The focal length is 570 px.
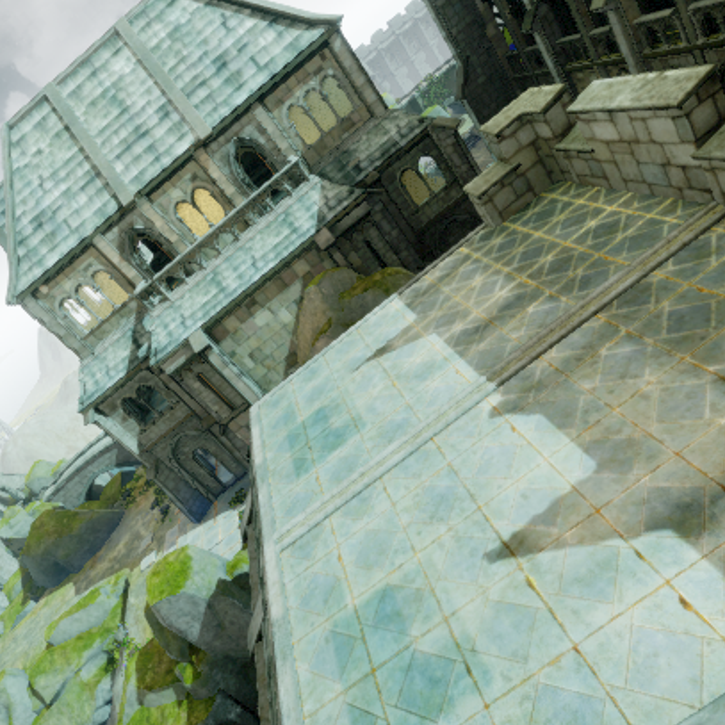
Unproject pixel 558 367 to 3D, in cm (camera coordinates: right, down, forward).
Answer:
(271, 8, 805)

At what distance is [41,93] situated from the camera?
2643 cm

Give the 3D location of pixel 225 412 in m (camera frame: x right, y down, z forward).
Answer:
(-6.49, 2.36, 26.49)

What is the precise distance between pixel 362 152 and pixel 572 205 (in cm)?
1672

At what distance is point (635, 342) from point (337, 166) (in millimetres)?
21194

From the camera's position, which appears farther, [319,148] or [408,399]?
[319,148]

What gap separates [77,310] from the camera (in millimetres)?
29156

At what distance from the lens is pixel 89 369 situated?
27.0 meters

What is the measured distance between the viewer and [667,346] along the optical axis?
7.14 m

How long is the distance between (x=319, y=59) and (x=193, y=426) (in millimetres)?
18071

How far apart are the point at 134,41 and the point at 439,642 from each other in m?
28.7

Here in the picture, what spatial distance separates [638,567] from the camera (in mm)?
5310

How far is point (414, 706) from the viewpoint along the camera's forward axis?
5.57 metres

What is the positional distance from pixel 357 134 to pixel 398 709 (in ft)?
81.9

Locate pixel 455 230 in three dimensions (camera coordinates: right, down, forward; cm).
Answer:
(449, -645, 2843)

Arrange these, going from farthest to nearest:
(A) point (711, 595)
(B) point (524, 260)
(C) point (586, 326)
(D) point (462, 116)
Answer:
(D) point (462, 116) > (B) point (524, 260) > (C) point (586, 326) > (A) point (711, 595)

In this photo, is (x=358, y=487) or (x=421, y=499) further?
(x=358, y=487)

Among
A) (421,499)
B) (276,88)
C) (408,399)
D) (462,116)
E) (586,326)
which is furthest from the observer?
(462,116)

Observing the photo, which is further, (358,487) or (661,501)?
(358,487)

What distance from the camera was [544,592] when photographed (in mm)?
5671

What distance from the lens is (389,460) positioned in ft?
28.6

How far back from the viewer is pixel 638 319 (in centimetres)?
780

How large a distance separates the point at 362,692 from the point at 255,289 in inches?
795
